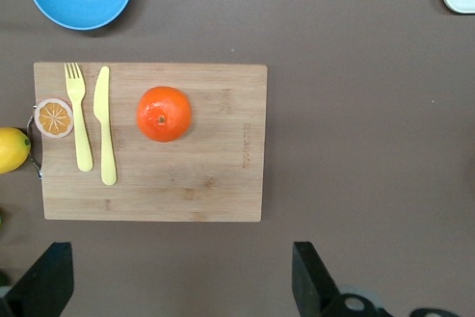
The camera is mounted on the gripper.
After giving the photo a quarter turn to the right, is the gripper below or above the orange @ (164, 109)?
below
Viewed in portrait after a clockwise quarter-turn, does the orange @ (164, 109) lie toward the bottom or top?
top
